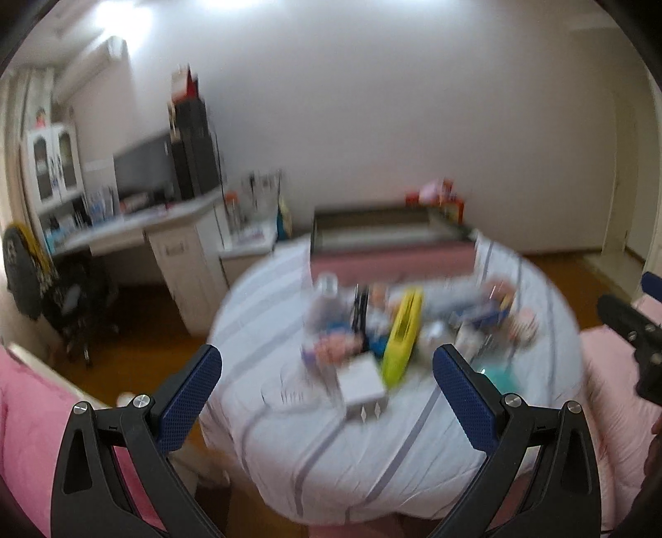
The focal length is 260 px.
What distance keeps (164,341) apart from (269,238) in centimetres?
91.0

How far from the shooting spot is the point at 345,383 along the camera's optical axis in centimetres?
22.0

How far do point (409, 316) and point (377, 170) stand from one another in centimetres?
135.7

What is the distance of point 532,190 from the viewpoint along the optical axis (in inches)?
56.05

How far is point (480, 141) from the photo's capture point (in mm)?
1292

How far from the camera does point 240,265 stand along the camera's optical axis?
1283mm

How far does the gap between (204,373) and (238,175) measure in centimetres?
154.4

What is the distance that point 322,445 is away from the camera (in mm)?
173

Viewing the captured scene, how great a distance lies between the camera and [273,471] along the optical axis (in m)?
0.167

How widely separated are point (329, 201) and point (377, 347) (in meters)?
1.356

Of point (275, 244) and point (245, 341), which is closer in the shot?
point (245, 341)

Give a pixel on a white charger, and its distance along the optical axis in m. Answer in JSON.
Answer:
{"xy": [364, 389], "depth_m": 0.211}

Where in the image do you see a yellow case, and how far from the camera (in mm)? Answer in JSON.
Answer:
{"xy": [403, 335], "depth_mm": 242}

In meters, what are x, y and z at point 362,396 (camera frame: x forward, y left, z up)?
(0.205, -0.034, -0.110)

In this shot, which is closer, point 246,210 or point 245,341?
point 245,341

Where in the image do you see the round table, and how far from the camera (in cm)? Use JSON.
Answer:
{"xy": [265, 431], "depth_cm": 19.0}

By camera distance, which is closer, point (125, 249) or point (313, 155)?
point (313, 155)

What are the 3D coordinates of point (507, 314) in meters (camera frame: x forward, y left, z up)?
(0.236, -0.211, -0.049)

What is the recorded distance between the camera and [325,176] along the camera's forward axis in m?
1.435

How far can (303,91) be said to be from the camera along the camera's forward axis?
1182 millimetres
